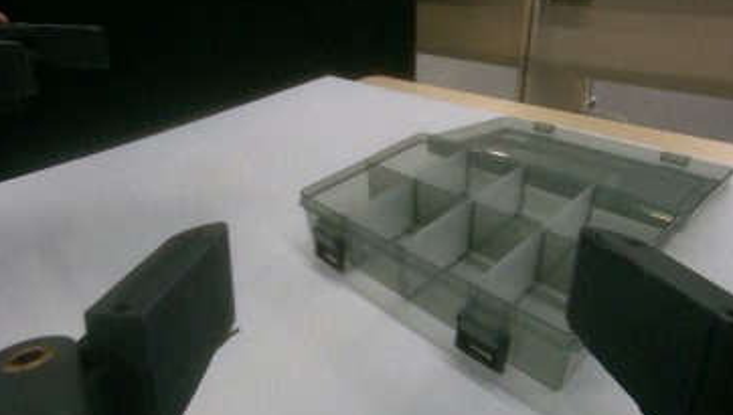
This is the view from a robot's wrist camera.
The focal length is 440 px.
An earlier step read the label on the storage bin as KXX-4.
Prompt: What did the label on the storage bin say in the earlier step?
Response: The label on the storage bin said KXX-4.

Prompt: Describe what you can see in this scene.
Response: An open, see-through plastic case with divided compartments sits on a white surface, and its compartments look empty. Two dark gripper fingers reach in from the lower left and right. The background is partly black, with a beige area at the upper right.

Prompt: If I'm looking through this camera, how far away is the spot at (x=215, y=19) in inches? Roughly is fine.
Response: 33

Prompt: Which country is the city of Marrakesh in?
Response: Morocco

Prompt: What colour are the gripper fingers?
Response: Black or very dark grey

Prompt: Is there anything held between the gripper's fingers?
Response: No, the gripper's fingers are apart and it isn't holding anything.

